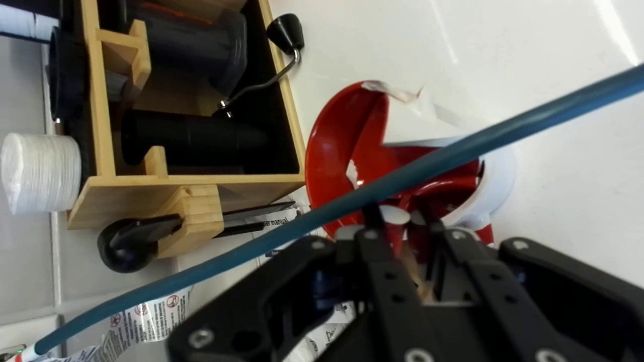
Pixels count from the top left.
Checking: how far is the wooden organizer at [196, 193] from my camera right now?

290 millimetres

how far away is the surface at [472, 276] from the camera in this shot

97 millimetres

Work out how far the surface at [163, 235] is from the camera's viewpoint.

301 millimetres

Where along the depth axis is the surface at [260, 279], counting from the camera?

102 millimetres

what is distance of the surface at [604, 99] to the camera

130 millimetres

Please tell me the depth of the surface at [629, 190] as seen from the camera.

197 millimetres

Find the depth of the surface at [26, 129].

360 millimetres

